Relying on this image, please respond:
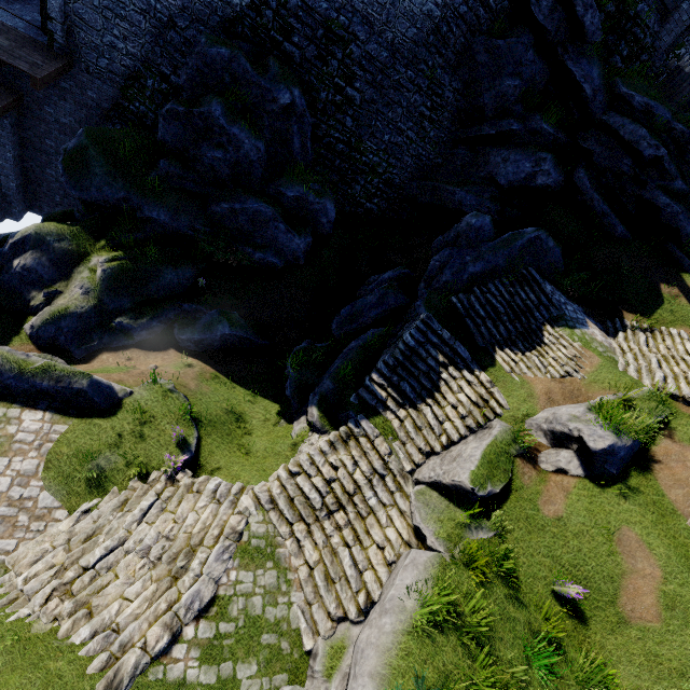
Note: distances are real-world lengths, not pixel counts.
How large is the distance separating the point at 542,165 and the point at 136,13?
17.4 meters

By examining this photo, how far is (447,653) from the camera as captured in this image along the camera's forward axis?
20.5ft

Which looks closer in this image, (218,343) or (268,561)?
(268,561)

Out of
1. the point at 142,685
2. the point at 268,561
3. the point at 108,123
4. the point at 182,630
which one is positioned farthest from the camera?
the point at 108,123

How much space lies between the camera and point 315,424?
412 inches

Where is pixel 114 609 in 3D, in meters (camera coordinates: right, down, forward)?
(-4.46, 5.13, 6.69)

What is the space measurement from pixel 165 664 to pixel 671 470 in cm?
1268

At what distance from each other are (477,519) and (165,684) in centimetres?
704

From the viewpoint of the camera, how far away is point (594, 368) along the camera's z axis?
11.5 m

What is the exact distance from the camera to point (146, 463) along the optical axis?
9.43 m

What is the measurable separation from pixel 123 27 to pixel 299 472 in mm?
17947

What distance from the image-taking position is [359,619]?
773 centimetres

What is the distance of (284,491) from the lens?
29.8ft

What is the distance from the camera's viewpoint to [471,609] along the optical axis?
7.00 meters

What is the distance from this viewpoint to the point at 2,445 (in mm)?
8461

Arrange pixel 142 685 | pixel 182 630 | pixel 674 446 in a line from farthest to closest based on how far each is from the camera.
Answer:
pixel 674 446
pixel 182 630
pixel 142 685

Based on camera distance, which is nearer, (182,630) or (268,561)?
(182,630)

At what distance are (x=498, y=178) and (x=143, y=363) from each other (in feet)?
56.5

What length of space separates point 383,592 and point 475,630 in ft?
6.20

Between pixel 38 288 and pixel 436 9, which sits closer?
pixel 38 288

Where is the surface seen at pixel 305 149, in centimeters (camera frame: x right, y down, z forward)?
(-181, -898, 1584)

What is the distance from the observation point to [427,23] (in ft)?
46.6

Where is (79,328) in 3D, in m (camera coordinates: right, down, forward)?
(-9.70, -0.61, 12.59)
